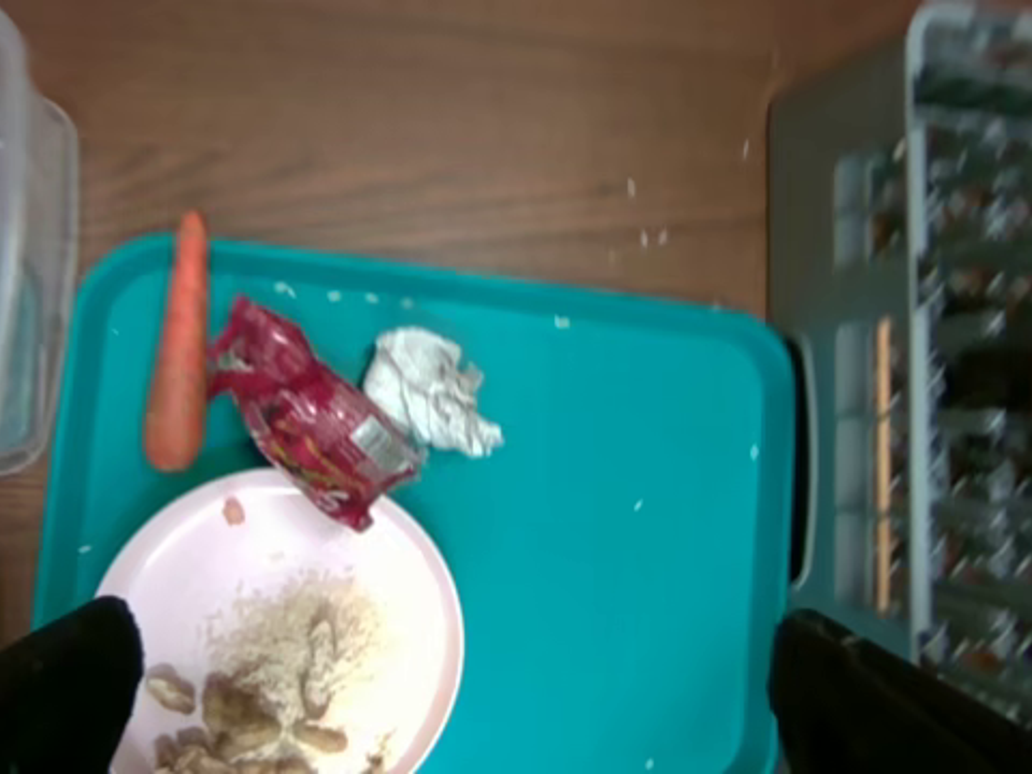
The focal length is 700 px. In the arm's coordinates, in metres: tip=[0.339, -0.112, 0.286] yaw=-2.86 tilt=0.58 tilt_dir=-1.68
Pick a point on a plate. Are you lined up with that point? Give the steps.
Plate: pixel (201, 562)
Spot straight below the gripper: (329, 495)
Gap right in the image ≈ -0.061 m
Gap up in the image ≈ -0.038 m
Image right, in the arm's axes = (cos(yaw), sin(yaw)) = (cos(-2.86), sin(-2.86)) = (-0.961, -0.278)
Image up, in the arm's axes = (-sin(yaw), cos(yaw)) = (0.278, -0.961)
Move = gap right × image right + gap up × image up = -0.061 × (-0.961, -0.278) + (-0.038) × (0.278, -0.961) = (0.048, 0.053) m
Goal = tip + move = (0.339, -0.112) + (0.048, 0.053) = (0.387, -0.059) m
Distance to move = √(0.048² + 0.053²) = 0.072 m
Lined up (within 0.02 m)? 0.072 ≥ 0.02, so no
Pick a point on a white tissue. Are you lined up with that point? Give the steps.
White tissue: pixel (420, 385)
Spot straight below the gripper: (329, 495)
Gap right in the image ≈ 0.044 m
Gap up in the image ≈ 0.053 m
Image right, in the arm's axes = (cos(yaw), sin(yaw)) = (cos(-2.86), sin(-2.86)) = (-0.961, -0.278)
Image up, in the arm's axes = (-sin(yaw), cos(yaw)) = (0.278, -0.961)
Move = gap right × image right + gap up × image up = 0.044 × (-0.961, -0.278) + 0.053 × (0.278, -0.961) = (-0.028, -0.063) m
Goal = tip + move = (0.339, -0.112) + (-0.028, -0.063) = (0.311, -0.175) m
Distance to move = √((-0.028)² + (-0.063)²) = 0.069 m
Lined up (within 0.02 m)? 0.069 ≥ 0.02, so no
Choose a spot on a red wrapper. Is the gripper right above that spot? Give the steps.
Red wrapper: pixel (323, 433)
Spot straight below the gripper: (329, 495)
Gap right in the image ≈ -0.001 m
Gap up in the image ≈ 0.028 m
Image right, in the arm's axes = (cos(yaw), sin(yaw)) = (cos(-2.86), sin(-2.86)) = (-0.961, -0.278)
Image up, in the arm's axes = (-sin(yaw), cos(yaw)) = (0.278, -0.961)
Move = gap right × image right + gap up × image up = -0.001 × (-0.961, -0.278) + 0.028 × (0.278, -0.961) = (0.009, -0.027) m
Goal = tip + move = (0.339, -0.112) + (0.009, -0.027) = (0.348, -0.139) m
Distance to move = √(0.009² + (-0.027)²) = 0.028 m
Lined up (within 0.02 m)? 0.028 ≥ 0.02, so no
